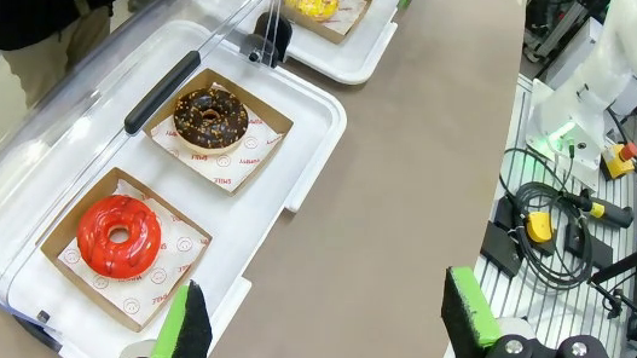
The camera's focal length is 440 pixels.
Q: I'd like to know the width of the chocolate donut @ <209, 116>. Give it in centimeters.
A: 9.1
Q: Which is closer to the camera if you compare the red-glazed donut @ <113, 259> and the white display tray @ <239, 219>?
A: red-glazed donut
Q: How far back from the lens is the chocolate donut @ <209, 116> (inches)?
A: 20.8
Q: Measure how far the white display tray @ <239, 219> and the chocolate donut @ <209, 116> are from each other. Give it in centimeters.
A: 13.1
